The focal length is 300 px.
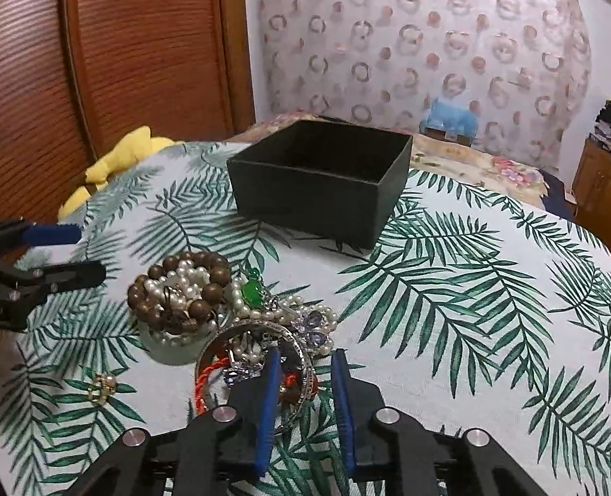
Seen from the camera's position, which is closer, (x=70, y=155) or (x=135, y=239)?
(x=135, y=239)

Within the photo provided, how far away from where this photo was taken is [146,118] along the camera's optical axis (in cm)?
92.6

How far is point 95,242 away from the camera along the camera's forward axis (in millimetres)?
262

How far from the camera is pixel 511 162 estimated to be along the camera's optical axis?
43.36 inches

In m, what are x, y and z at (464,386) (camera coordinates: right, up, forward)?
(0.088, -0.073, 0.134)

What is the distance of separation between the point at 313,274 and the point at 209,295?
7.4cm

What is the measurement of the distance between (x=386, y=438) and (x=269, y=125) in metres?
1.467

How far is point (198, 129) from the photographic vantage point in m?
1.194

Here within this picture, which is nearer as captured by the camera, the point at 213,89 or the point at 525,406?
the point at 525,406

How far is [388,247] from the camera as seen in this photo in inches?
8.88

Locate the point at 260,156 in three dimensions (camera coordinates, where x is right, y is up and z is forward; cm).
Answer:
(-4.2, 8.7, 27.2)

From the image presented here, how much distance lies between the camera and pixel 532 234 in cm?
23.7

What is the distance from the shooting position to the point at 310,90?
2.046 m

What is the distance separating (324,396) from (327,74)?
2.236 metres

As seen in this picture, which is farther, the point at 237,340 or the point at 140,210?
the point at 140,210

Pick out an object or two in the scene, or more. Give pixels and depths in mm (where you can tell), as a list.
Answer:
- small gold ring (101, 385)
- green pendant (251, 291): 170 mm
- wooden wardrobe (66, 57)

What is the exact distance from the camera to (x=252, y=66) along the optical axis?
6.871 feet

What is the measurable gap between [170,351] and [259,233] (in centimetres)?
12.3
